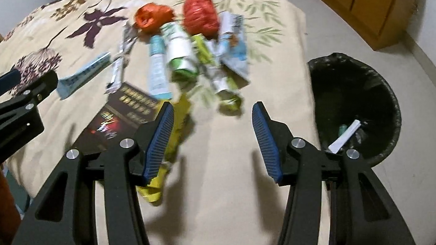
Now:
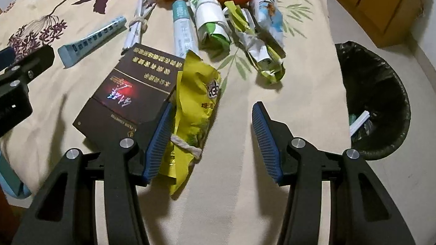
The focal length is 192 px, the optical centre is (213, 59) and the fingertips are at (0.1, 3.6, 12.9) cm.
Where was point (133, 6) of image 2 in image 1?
[117, 41]
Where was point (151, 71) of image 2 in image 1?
[134, 110]
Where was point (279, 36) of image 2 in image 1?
[242, 65]
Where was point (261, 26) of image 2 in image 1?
[220, 59]
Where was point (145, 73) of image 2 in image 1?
[129, 112]
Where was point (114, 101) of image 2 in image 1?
[102, 134]
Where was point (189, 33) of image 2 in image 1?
[162, 67]
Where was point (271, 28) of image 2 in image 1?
[233, 59]
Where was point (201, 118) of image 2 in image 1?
[172, 145]
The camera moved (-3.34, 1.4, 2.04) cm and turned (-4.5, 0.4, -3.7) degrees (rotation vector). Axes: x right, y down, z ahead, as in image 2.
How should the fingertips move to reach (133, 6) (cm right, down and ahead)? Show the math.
Same point in image 1: (117, 41)
Lens distortion: too large to triangulate
Depth: about 23.0 cm
Right of the camera: about -10.5 cm
Down from the camera: about -6.9 cm
Offset = (right, down, depth) - fingertips = (-10.5, -6.9, 23.0) - (0.1, 3.6, 12.9) = (-10.6, -10.5, 10.1) cm
Is that point where the fingertips would close? no
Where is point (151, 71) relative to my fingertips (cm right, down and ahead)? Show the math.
Same point in image 1: (134, 110)
Lens distortion: too large to triangulate
Depth: about 13.5 cm
Right of the camera: about -4.5 cm
Down from the camera: about 0.9 cm
Offset = (right, down, depth) - fingertips = (-4.5, 0.9, 13.5) - (0.1, 3.6, 12.9) = (-4.6, -2.7, 0.6) cm
Is that point where the fingertips would close? no
